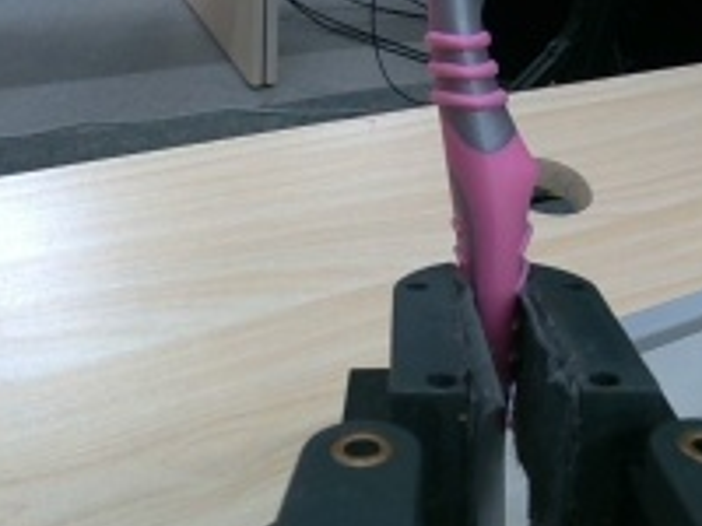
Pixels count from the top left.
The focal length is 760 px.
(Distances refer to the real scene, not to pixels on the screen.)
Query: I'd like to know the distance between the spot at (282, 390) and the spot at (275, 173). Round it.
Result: approximately 13 cm
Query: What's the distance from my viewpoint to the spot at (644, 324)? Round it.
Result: approximately 14 cm
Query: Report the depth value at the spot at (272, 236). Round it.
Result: approximately 32 cm
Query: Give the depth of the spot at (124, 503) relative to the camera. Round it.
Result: approximately 23 cm
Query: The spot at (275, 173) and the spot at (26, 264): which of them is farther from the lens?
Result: the spot at (275, 173)
